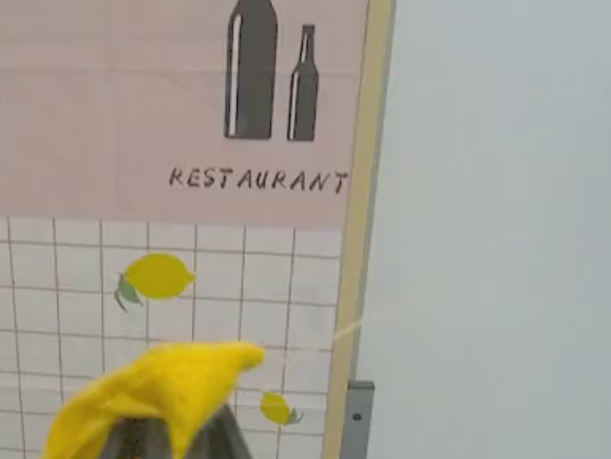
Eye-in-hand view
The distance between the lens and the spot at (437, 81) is 921 mm.
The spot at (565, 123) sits 937 mm from the camera.
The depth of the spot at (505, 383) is 1008 mm.
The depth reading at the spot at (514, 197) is 953 mm.
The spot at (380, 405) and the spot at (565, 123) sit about 385 mm from each other.
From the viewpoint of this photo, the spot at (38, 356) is 804 mm away.
